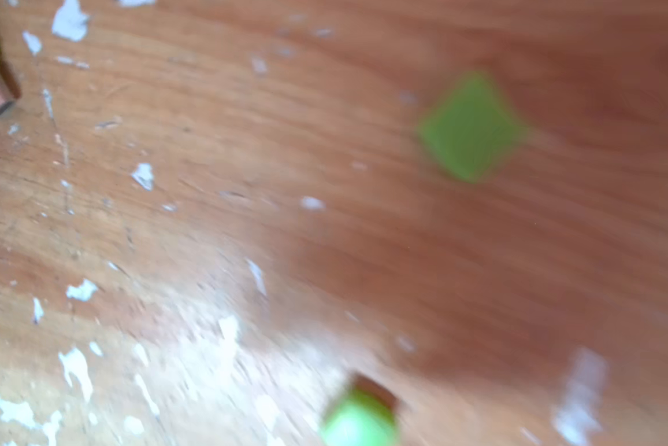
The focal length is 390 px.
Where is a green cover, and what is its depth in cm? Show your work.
Position in the image: (471, 128)
Edge pixels: (444, 99), (499, 159)
Size in the image = sqrt((499 - 444)^2 + (159 - 99)^2) = 81 px
Real size: about 1.8 cm
Distance from the camera = focal length * real size / size in the image = 390 * 1.8 / 81 = 8.7 cm
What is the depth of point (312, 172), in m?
0.105
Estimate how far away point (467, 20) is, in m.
0.089
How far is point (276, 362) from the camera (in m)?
0.123
